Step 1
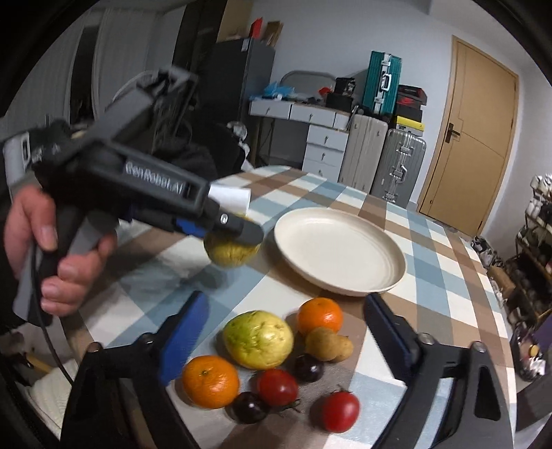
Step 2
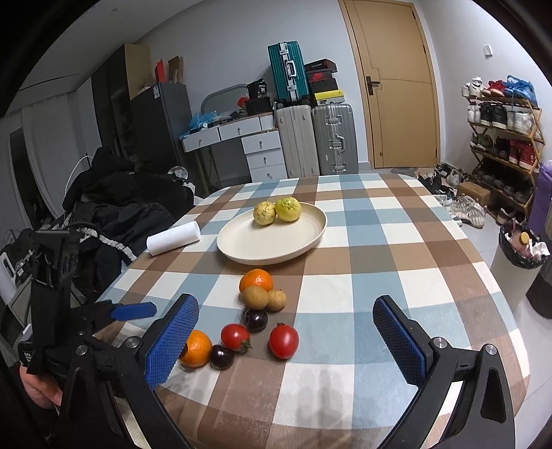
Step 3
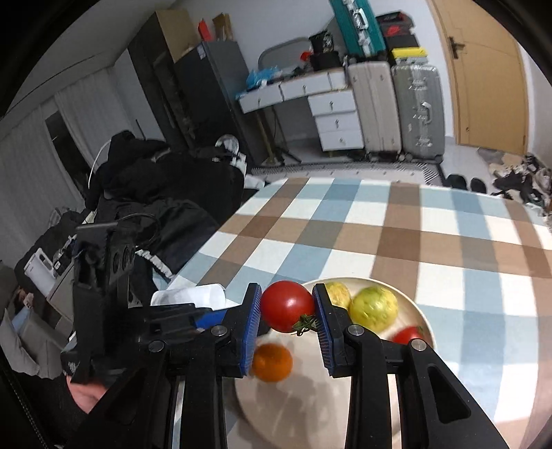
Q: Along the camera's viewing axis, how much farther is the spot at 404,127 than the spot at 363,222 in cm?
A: 84.8 centimeters.
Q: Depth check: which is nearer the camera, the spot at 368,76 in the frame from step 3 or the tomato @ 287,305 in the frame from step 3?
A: The tomato @ 287,305 in the frame from step 3.
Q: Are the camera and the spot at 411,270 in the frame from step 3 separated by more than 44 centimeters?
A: No.
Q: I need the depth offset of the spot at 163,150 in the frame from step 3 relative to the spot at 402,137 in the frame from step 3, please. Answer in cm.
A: -55.0 centimeters.
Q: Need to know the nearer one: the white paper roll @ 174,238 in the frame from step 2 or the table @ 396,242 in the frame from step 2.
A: The table.
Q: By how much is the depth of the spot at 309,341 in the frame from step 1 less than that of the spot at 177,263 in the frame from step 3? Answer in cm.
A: 42.6 centimeters.
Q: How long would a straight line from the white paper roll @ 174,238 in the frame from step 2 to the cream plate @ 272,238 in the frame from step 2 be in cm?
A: 21.3 centimeters.
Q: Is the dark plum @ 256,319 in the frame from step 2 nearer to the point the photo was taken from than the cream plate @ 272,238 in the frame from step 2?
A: Yes.
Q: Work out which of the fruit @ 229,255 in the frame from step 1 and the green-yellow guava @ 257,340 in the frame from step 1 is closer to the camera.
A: The green-yellow guava.
